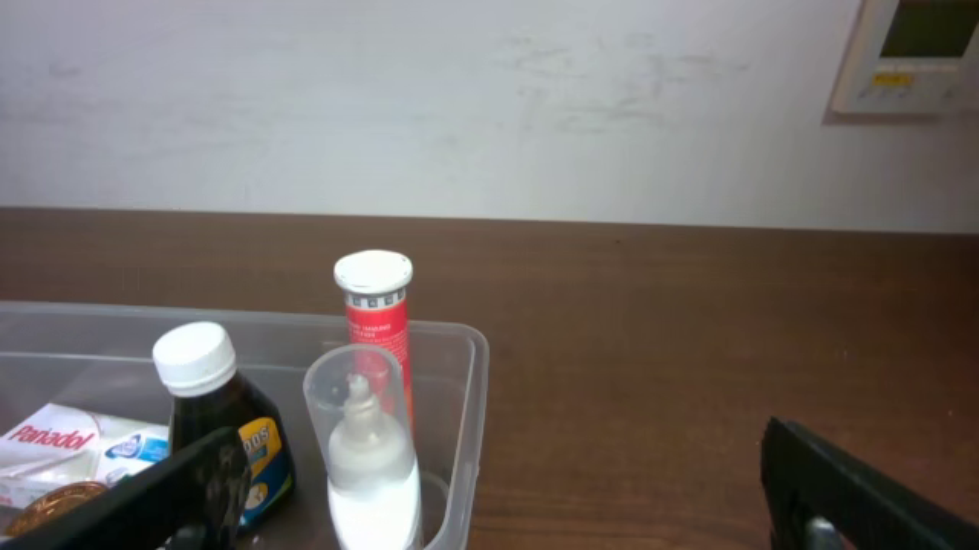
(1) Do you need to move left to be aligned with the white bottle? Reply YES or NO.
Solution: YES
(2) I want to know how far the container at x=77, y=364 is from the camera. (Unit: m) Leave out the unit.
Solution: 0.298
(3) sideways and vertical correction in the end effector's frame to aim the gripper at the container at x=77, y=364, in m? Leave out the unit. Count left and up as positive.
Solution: 0.249, -0.103
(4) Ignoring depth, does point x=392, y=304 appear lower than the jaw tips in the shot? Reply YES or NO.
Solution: NO
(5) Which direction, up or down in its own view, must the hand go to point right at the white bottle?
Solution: down
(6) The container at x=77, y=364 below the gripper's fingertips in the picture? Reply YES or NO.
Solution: NO
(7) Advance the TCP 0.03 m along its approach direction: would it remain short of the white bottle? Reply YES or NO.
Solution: YES
